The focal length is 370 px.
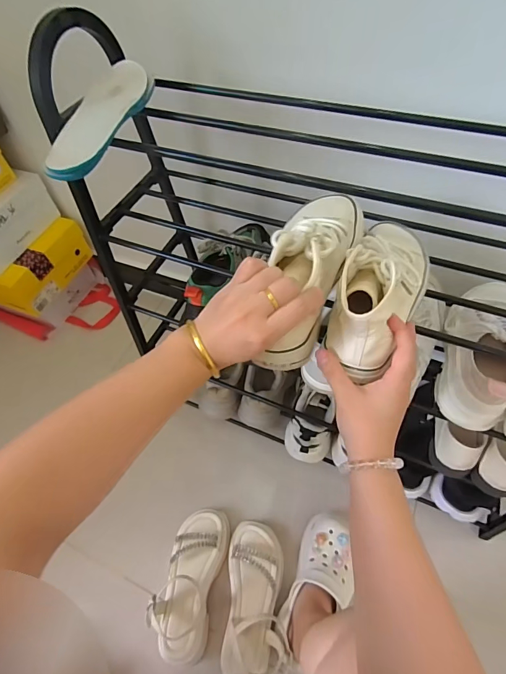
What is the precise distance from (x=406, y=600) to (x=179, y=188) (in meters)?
0.696

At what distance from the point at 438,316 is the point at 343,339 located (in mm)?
297

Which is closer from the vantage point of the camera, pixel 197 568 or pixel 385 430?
pixel 385 430

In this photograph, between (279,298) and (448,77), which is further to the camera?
(448,77)

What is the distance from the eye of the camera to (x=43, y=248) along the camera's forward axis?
3.156ft

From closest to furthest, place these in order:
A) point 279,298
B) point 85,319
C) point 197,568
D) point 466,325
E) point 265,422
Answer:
point 279,298
point 466,325
point 197,568
point 265,422
point 85,319

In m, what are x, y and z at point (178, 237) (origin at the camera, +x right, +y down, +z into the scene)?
(-0.154, -0.205, 0.769)

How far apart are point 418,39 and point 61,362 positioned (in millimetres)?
1265

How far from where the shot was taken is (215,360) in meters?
0.326

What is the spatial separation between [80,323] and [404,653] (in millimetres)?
1053

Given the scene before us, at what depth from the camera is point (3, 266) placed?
91.3 centimetres

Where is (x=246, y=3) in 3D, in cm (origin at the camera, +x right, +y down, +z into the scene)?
(-1.3, -68.6, 76.6)

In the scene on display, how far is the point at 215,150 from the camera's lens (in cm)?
64.6

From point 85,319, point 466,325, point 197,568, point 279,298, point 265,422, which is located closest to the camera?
point 279,298

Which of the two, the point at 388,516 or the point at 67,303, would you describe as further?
the point at 67,303

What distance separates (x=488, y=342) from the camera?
494 millimetres

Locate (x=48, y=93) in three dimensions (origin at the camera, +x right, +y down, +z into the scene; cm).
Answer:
(-23.6, -28.1, 43.0)

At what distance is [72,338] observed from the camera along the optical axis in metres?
1.237

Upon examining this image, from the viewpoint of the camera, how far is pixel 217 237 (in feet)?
1.946

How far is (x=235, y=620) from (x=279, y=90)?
1093 mm

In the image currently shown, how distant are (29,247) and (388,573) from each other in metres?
1.040

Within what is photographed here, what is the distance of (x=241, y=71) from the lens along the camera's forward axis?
0.856 m

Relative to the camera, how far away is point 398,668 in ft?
0.824
